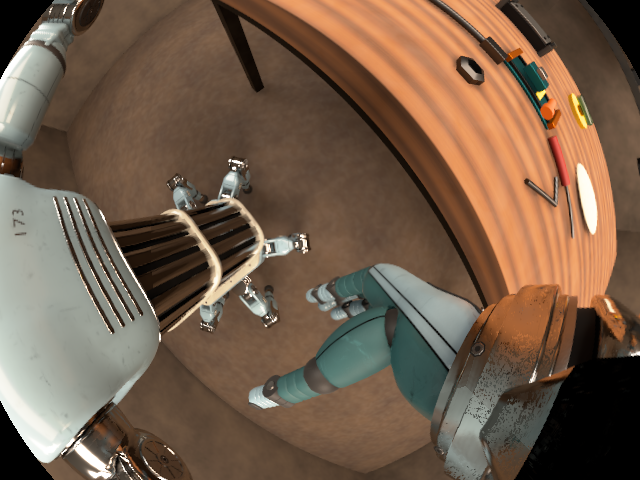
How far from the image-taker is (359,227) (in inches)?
39.65

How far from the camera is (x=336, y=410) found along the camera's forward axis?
112.9cm

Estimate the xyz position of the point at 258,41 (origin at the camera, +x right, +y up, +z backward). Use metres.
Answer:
(-0.369, 1.192, -0.868)

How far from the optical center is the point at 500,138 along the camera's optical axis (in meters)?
0.196

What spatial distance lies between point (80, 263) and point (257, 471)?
1.569 metres

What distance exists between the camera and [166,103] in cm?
88.4

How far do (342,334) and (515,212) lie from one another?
11.75 inches

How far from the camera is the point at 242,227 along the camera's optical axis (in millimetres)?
672

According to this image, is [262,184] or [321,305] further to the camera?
[262,184]

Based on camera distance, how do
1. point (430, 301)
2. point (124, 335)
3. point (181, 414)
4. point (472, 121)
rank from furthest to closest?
1. point (181, 414)
2. point (472, 121)
3. point (124, 335)
4. point (430, 301)

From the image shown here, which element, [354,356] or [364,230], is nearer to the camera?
[354,356]

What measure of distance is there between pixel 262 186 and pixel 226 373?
1124 millimetres

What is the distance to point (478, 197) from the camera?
203 mm

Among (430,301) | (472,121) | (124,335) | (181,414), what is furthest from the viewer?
(181,414)

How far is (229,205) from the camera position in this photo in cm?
65.2

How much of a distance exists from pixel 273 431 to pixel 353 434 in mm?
611

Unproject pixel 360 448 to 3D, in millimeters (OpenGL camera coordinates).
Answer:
(346, -1780, -1205)

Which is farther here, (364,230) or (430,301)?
(364,230)

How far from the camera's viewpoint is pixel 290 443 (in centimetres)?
116.6

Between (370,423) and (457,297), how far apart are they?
1760 mm

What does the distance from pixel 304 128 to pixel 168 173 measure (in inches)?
30.38

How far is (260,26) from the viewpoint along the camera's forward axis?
276 millimetres

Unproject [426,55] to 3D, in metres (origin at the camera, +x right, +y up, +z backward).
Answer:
(0.138, 0.238, -0.182)
